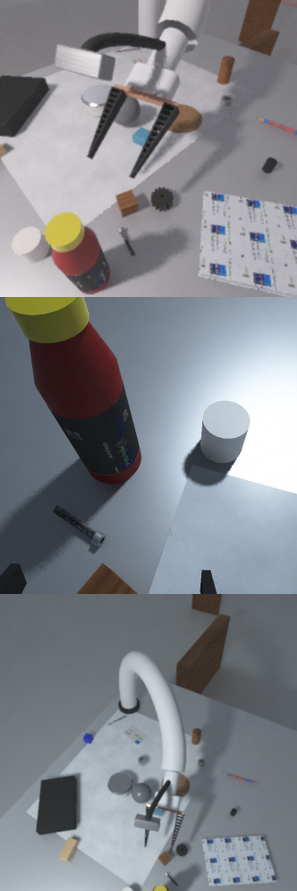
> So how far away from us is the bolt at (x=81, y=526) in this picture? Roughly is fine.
21 cm
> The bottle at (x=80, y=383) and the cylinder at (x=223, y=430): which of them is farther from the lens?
the cylinder
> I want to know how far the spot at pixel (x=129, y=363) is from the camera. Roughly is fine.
30 cm
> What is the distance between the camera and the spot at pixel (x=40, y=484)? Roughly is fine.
24 cm
